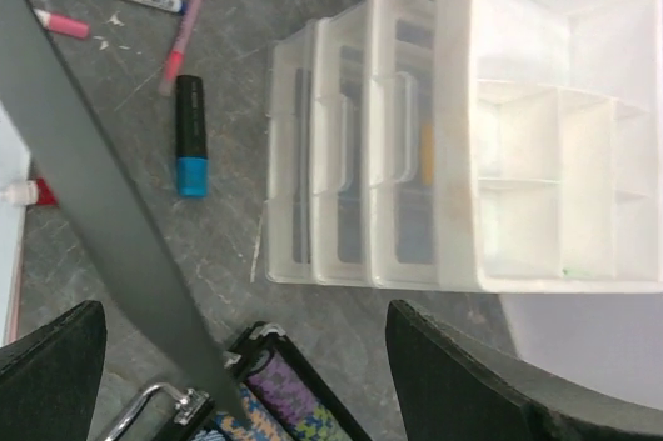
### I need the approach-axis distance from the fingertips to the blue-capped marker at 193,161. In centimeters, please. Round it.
27 cm

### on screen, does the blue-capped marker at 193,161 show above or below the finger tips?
above

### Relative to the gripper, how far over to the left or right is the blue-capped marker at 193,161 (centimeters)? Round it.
5 cm left

